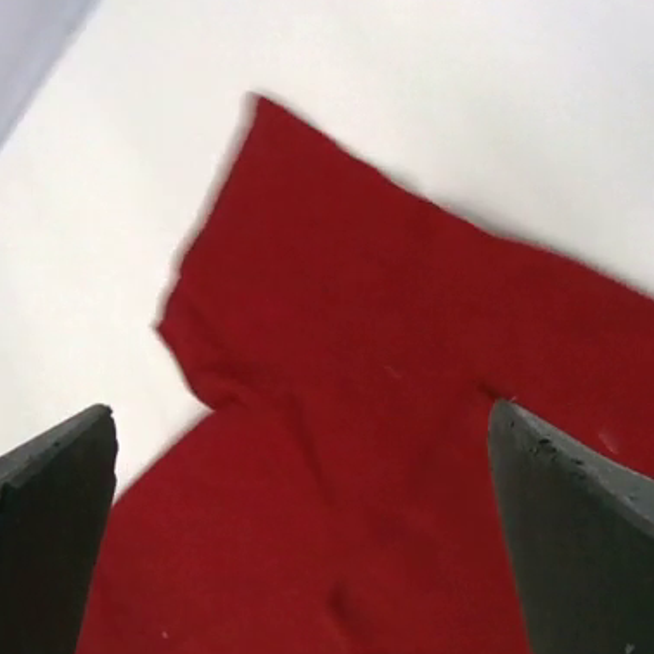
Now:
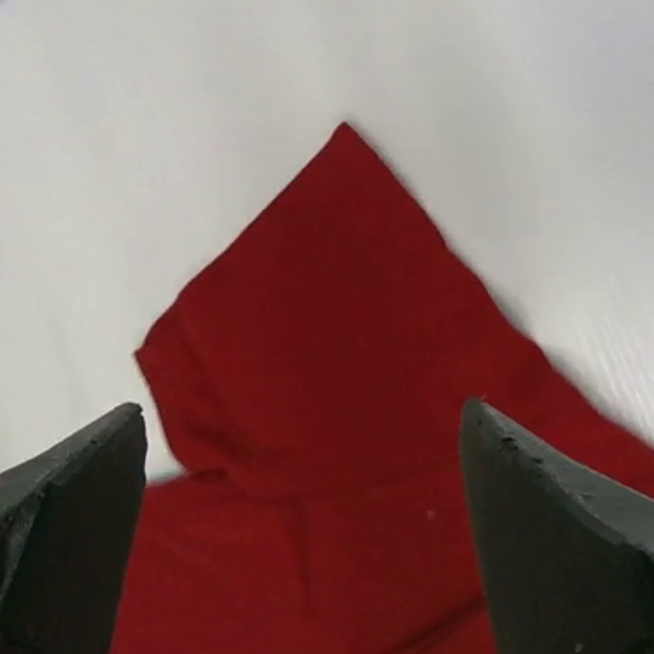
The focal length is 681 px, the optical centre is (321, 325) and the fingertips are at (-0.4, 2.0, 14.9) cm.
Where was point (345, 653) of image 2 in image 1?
[359, 519]
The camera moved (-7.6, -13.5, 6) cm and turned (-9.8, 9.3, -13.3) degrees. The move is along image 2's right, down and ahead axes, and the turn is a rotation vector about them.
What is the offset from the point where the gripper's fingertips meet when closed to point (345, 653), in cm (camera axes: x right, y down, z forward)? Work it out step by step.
Same point in image 1: (359, 519)
Lens distortion: small
Corrected for the turn = (359, 519) rotated by (9.8, -9.3, 13.3) degrees = (218, 390)
Parallax in y = 390 - 653 = -263 px
Pixels from centre = 390 - 325 = 65 px
Depth = (focal length * move down - pixels from centre * move ahead) / parallax = (681 * (-13.5) - 65 * 6) / (-263) = (-9193.5 - 390) / (-263) = -9583.5 / (-263) = 36.4 cm
Right of the camera: about 1.3 cm
Down from the camera: about 17.7 cm
From the fingertips = (right, down, depth) - fingertips = (1.3, 17.7, 36.4) - (-0.4, 2.0, 14.9) = (1.7, 15.7, 21.5) cm
Between the fingers? no
